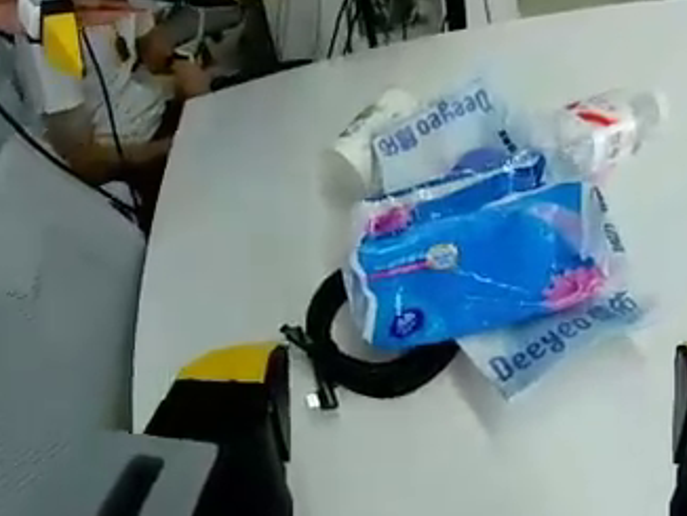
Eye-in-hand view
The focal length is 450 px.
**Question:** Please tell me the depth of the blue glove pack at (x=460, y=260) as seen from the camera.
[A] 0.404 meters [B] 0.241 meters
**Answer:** [B]

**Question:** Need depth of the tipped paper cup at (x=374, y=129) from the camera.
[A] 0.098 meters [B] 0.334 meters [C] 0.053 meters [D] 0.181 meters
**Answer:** [B]

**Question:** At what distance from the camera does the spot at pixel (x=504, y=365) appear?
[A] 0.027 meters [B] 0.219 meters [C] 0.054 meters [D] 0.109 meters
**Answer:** [B]

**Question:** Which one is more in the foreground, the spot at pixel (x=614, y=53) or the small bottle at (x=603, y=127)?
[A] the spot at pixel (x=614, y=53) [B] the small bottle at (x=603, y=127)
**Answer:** [B]

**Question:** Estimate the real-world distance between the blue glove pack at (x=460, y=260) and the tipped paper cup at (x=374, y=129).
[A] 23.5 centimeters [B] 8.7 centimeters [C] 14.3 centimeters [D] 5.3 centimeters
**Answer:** [C]

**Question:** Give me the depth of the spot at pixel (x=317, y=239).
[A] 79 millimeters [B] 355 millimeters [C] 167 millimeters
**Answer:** [B]

